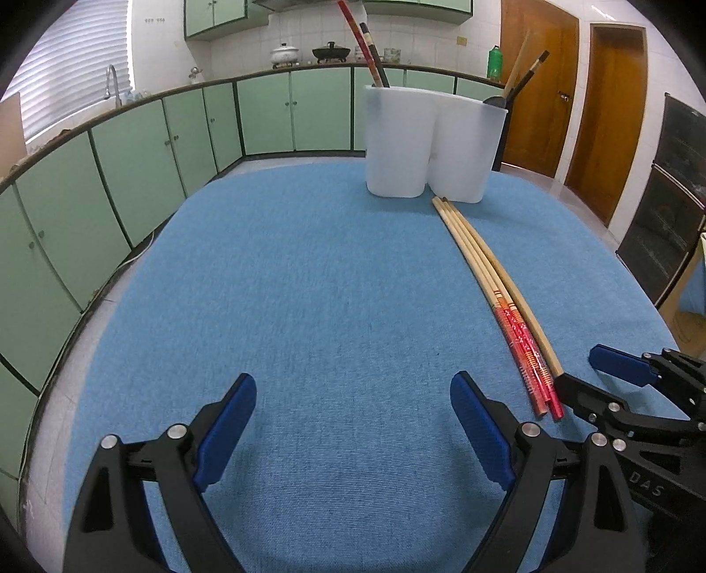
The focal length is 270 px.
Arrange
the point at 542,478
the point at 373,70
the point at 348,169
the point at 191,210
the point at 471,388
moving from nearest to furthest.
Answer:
the point at 542,478
the point at 471,388
the point at 373,70
the point at 191,210
the point at 348,169

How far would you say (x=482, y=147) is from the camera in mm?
223

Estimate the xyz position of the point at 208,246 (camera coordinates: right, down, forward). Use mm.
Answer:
(-130, -48, 216)

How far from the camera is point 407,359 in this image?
14.2cm

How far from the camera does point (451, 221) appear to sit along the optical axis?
23.4 centimetres

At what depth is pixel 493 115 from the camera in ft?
0.634

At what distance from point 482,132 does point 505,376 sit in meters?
0.228

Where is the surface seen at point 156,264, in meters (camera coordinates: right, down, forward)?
(-0.181, -0.032, 0.200)

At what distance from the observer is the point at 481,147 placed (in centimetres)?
22.3

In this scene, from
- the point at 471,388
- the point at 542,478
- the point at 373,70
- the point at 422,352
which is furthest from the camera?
the point at 373,70

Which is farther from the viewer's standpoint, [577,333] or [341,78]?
[341,78]

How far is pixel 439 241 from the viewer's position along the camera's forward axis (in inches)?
8.60

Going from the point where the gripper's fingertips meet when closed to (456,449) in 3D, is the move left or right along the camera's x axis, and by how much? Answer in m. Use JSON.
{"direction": "right", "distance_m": 0.049}

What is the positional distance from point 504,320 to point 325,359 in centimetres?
11.4

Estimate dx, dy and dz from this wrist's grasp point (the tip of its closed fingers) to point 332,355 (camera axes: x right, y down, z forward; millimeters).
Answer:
(-11, -5, 13)

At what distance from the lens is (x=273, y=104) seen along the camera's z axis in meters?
1.600

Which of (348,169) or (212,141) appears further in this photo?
(212,141)

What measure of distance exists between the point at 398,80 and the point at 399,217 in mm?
1856

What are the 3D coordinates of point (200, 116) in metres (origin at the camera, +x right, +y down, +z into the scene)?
(-0.982, -1.179, 1.229)

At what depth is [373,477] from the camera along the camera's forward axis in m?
0.100

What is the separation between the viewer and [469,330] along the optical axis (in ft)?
0.508

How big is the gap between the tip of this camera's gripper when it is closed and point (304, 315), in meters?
0.050

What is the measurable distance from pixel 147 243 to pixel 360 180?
4.514 ft

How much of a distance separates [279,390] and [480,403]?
0.312 feet

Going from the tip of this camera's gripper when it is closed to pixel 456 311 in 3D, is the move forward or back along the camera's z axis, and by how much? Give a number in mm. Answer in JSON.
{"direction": "forward", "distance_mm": 35}

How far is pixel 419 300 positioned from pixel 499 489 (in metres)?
0.124

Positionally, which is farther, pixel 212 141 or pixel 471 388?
pixel 212 141
